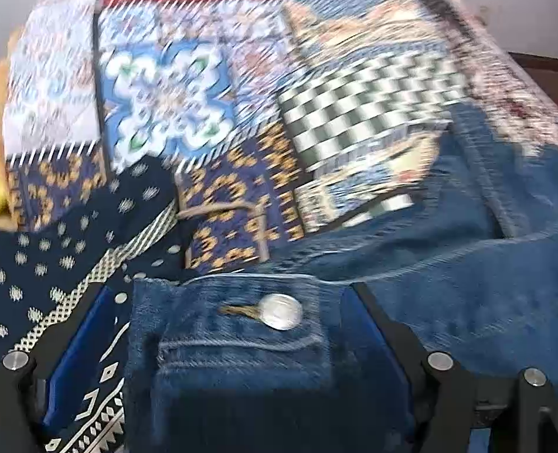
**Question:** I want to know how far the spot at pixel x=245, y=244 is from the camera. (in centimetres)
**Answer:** 27

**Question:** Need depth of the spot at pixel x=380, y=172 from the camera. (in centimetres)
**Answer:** 25

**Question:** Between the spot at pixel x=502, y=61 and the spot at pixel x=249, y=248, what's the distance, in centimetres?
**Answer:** 47

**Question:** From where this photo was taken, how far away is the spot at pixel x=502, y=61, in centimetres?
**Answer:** 42

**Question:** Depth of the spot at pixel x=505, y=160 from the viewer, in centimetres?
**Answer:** 18

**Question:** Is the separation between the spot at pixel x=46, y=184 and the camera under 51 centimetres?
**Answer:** Yes

